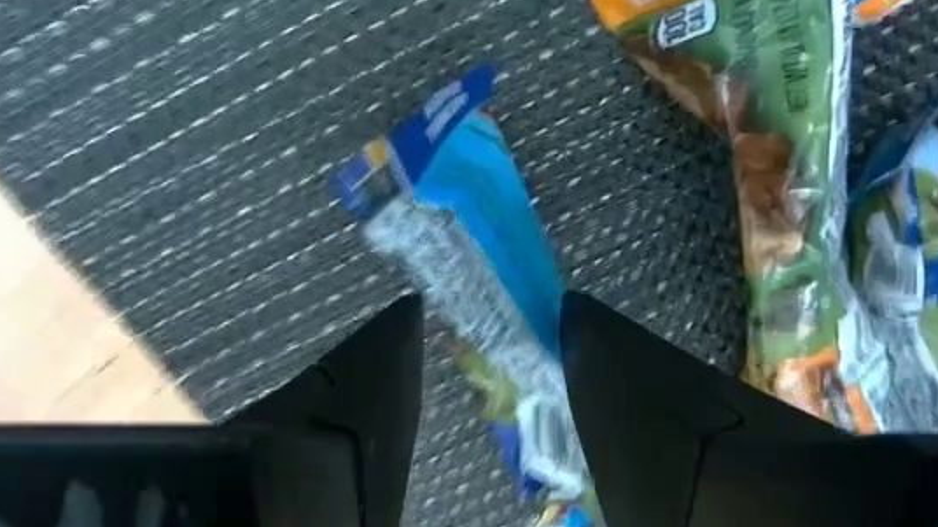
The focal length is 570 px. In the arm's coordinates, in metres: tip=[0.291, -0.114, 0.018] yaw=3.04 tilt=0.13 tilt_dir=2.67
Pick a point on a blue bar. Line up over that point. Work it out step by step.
Blue bar: at (468, 261)
Going straight down, the gripper lands at: (497, 320)
Offset right in the image ≈ -0.006 m
Offset up in the image ≈ 0.012 m
Image right, in the arm's axes = (cos(yaw), sin(yaw)) = (cos(3.04), sin(3.04)) = (-0.995, 0.101)
Image up, in the arm's axes = (-sin(yaw), cos(yaw)) = (-0.101, -0.995)
Move = offset right * image right + offset up * image up = -0.006 * (-0.995, 0.101) + 0.012 * (-0.101, -0.995) = (0.005, -0.013) m
Goal = tip + move = (0.291, -0.114) + (0.005, -0.013) = (0.296, -0.127) m
Distance to move = sqrt(0.005^2 + (-0.013)^2) = 0.014 m
Already lined up (within 0.02 m)? 0.014 < 0.02, so yes
